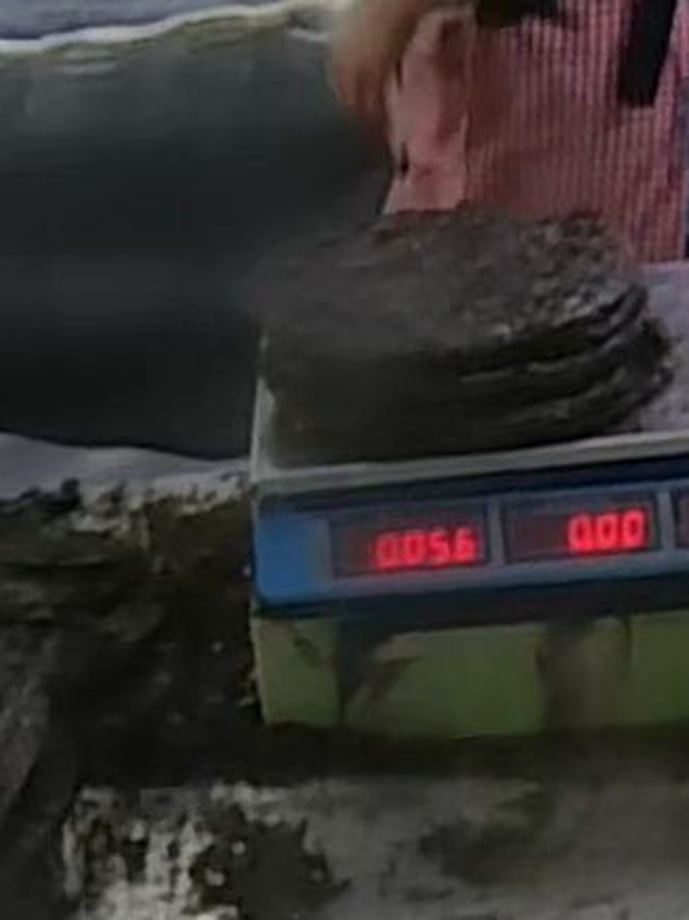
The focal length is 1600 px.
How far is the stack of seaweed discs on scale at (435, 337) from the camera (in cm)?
85.4
